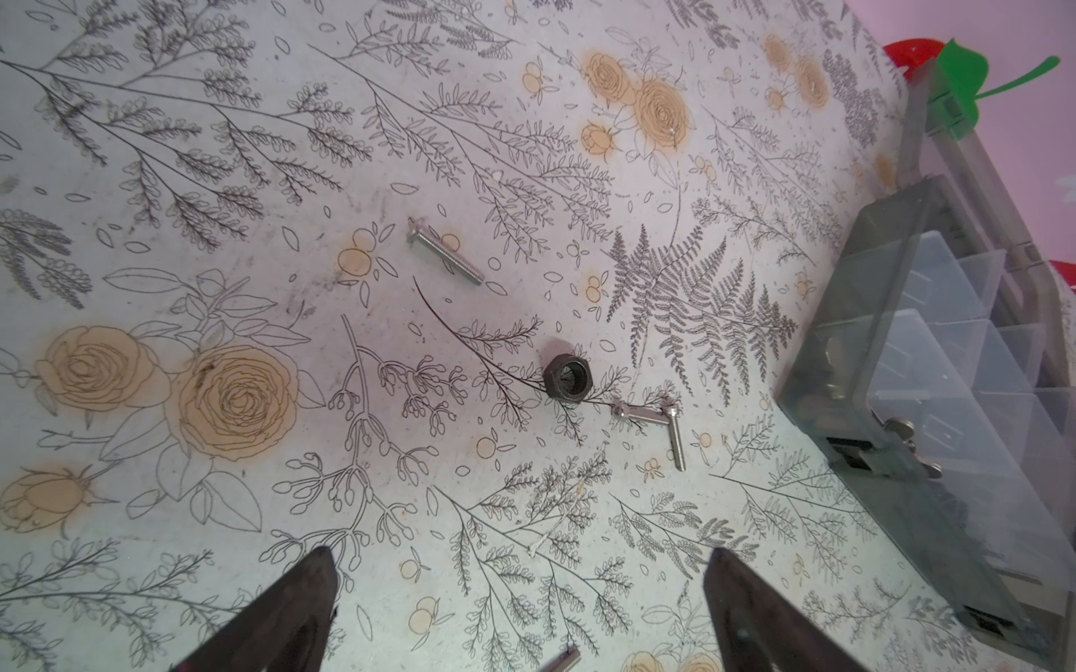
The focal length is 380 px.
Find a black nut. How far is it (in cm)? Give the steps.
Position in the image: (565, 376)
Endpoints: (543, 372), (592, 382)
Apparent size = sqrt((592 - 543)^2 + (382 - 372)^2) = 50 px
Actual size: about 2.4 cm
Distance = focal length * actual size / apparent size = 380 * 2.4 / 50 = 18.2 cm
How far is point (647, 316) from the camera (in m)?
0.21
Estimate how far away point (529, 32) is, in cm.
20.4
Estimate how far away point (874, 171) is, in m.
0.32
